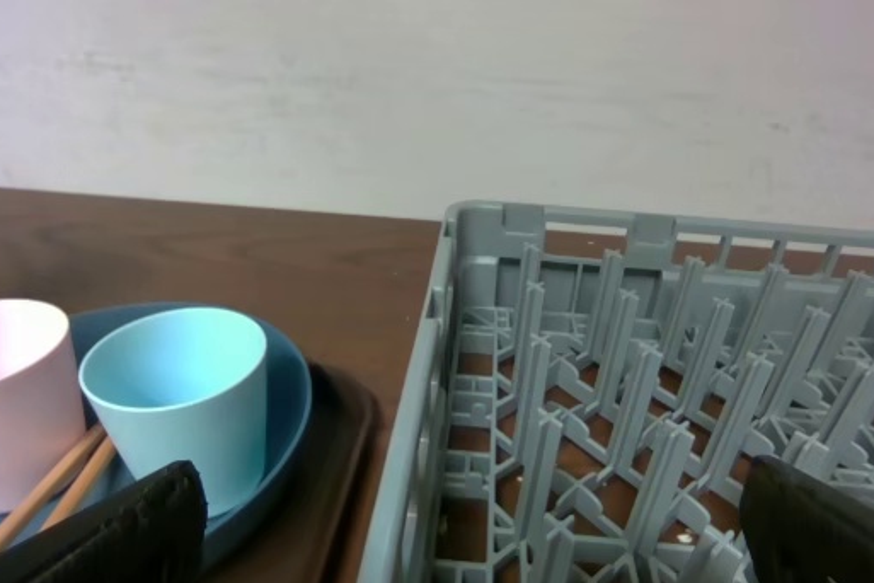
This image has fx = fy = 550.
### If a robot sorting these two by position mixed up its rule and ordered them right-to-left instead of left-to-right, which comes first, the pink cup near (0, 401) or the light blue cup near (171, 374)?
the light blue cup

### From the camera's spot, on which side of the light blue cup near (171, 374) should I tell someone to look for the pink cup near (0, 401), left or right?
left

